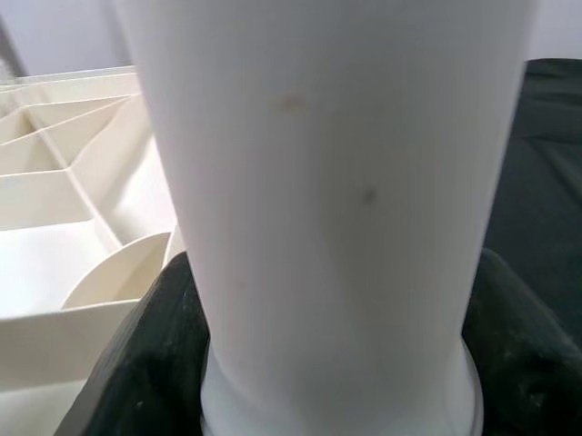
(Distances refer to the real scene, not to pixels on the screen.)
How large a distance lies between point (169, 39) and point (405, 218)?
0.039 meters

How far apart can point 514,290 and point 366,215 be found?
3.2 cm

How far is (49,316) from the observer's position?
10.4cm

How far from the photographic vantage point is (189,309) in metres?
0.062

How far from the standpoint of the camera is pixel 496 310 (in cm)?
6.0

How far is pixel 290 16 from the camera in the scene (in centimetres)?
4.1

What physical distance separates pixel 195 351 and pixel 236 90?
0.135 ft

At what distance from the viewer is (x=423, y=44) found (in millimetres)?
43

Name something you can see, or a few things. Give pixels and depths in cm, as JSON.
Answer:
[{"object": "leg", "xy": [336, 183], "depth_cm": 4.9}]

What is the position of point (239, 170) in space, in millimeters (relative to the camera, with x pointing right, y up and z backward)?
(-7, 6, -50)

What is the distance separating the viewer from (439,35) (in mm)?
43

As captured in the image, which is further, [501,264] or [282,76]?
[501,264]

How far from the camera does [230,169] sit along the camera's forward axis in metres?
0.050

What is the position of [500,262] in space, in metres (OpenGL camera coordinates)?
(0.039, -0.009, -0.069)

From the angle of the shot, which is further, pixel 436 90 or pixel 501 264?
pixel 501 264

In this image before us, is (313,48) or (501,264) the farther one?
(501,264)

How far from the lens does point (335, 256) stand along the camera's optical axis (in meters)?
0.055
